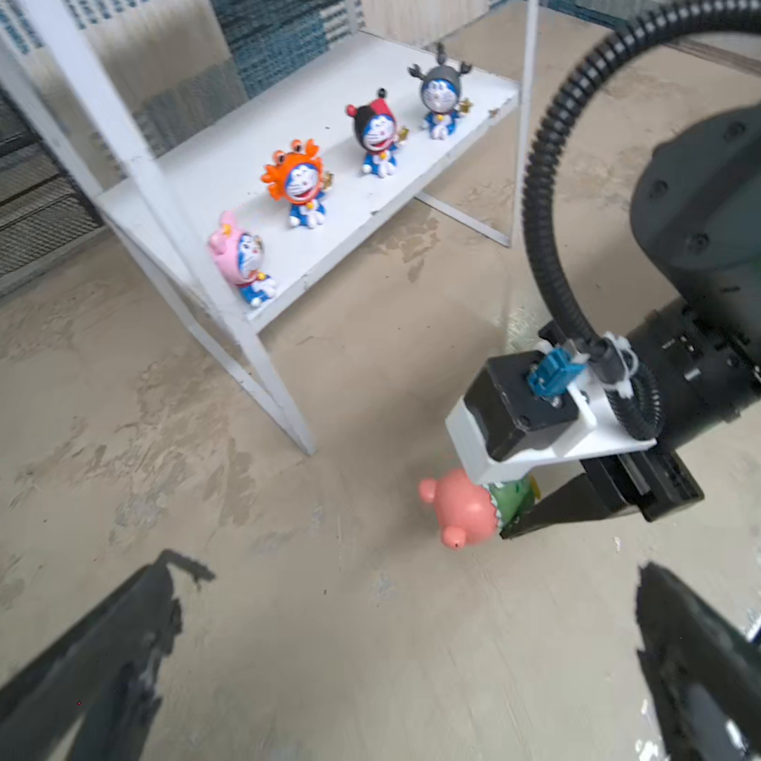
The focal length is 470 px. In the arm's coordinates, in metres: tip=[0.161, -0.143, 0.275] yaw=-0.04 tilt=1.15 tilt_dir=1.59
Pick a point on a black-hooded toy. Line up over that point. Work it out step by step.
Black-hooded toy: pixel (380, 136)
Going straight down, the gripper lands at: (460, 689)
Gap right in the image ≈ -0.023 m
Gap up in the image ≈ 0.264 m
Image right, in the arm's axes = (cos(yaw), sin(yaw)) = (cos(-0.04), sin(-0.04)) = (0.999, -0.040)
Image up, in the arm's axes = (-sin(yaw), cos(yaw)) = (0.040, 0.999)
Move = gap right × image right + gap up × image up = -0.023 × (0.999, -0.040) + 0.264 × (0.040, 0.999) = (-0.012, 0.265) m
Goal = tip + move = (0.161, -0.143) + (-0.012, 0.265) = (0.149, 0.122) m
Length of the move = √((-0.012)² + 0.265²) = 0.265 m
Lined up before moving (within 0.02 m)? 0.265 ≥ 0.02, so no
